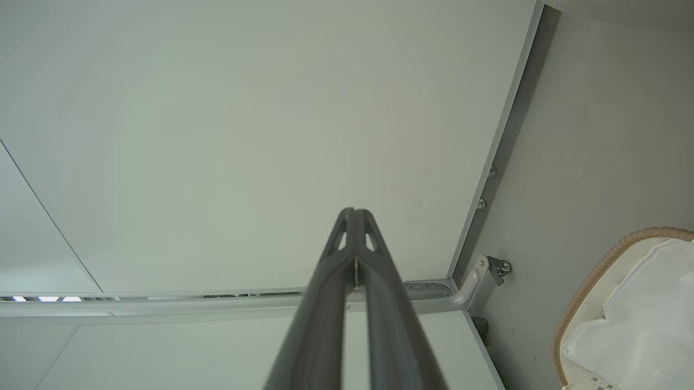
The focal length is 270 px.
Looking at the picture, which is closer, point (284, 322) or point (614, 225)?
point (614, 225)

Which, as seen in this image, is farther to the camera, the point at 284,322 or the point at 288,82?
the point at 284,322

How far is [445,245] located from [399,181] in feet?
0.960

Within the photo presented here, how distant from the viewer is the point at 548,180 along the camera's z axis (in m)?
0.573

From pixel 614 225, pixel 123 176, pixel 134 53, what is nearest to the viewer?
pixel 614 225

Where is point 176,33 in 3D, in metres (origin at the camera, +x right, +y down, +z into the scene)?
(-0.316, -0.302, 0.481)

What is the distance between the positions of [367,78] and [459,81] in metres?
0.199

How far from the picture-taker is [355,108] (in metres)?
0.587

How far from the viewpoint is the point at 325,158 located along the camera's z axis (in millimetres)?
645

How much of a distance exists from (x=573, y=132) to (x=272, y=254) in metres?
0.782

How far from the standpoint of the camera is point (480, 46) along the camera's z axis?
20.99 inches

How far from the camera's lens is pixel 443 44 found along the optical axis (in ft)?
1.734

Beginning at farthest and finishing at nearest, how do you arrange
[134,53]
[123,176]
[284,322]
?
[284,322]
[123,176]
[134,53]

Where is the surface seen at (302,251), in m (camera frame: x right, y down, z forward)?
(-0.129, 0.168, 0.794)

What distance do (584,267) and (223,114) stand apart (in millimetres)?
785

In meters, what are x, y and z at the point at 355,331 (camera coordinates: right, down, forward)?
(0.026, 0.376, 0.727)

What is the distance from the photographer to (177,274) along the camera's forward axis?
792 mm

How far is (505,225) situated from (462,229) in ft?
0.389

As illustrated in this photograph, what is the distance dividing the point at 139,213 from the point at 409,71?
2.414 ft

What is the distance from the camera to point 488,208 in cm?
79.9

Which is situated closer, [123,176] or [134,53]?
[134,53]

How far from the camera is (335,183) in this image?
68.4 centimetres

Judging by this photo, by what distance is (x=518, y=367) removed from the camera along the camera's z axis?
26.40 inches
